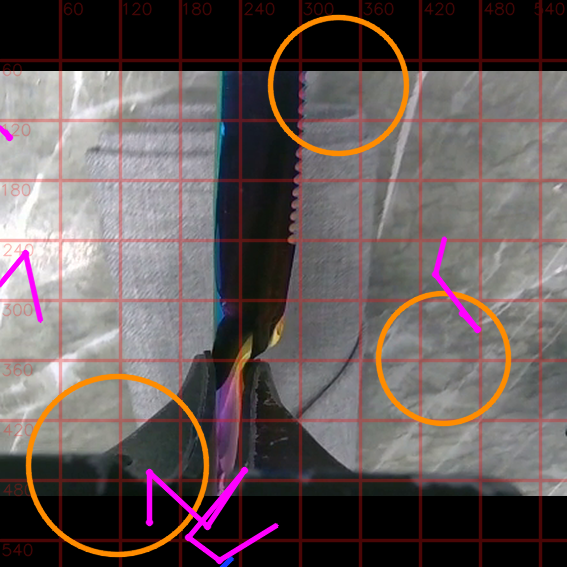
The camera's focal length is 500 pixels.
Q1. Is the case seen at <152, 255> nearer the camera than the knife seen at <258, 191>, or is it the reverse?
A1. The knife.

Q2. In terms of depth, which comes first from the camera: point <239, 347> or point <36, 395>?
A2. Looks like point <239, 347>.

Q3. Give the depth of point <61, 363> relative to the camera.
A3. Roughly 19 cm.

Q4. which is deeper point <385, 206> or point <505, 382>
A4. Point <505, 382> is further away.

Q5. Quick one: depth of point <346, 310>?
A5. 17 cm from the camera.

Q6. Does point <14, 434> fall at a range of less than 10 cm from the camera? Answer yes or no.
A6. No

